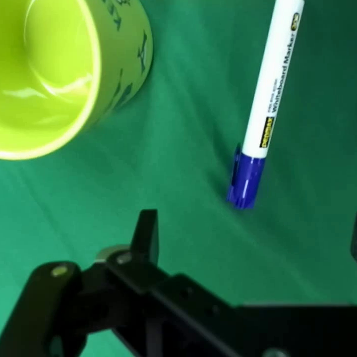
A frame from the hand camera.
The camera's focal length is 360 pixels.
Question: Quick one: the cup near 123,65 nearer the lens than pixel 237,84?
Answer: Yep.

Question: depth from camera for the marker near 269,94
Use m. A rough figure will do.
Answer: Close to 0.21 metres.

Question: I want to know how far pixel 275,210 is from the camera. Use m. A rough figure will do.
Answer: I'd estimate 0.25 metres.

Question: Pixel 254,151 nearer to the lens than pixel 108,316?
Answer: Nope.

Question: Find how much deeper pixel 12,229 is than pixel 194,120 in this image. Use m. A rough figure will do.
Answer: Pixel 12,229 sits 0.05 metres further back.

